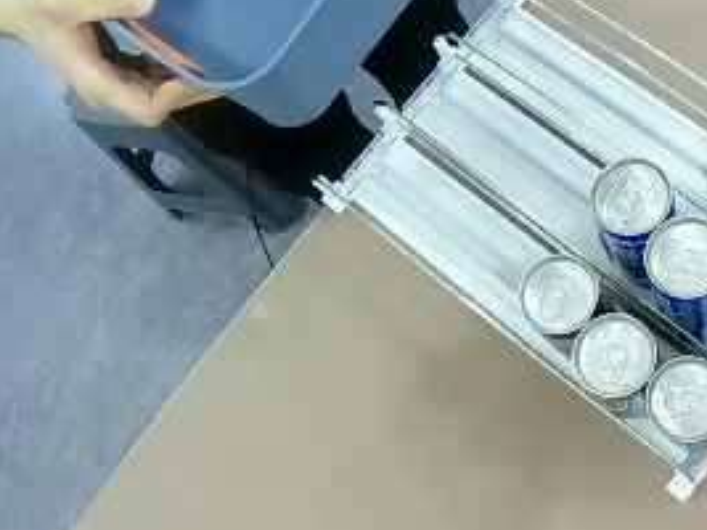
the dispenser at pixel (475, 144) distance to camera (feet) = 2.5
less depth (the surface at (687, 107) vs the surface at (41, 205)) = surface at (687, 107)
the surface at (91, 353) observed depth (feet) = 6.3
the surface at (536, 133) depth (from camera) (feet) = 2.4
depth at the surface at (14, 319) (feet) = 6.7
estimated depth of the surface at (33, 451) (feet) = 6.3
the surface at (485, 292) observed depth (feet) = 2.4
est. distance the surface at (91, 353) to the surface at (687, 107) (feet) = 4.9
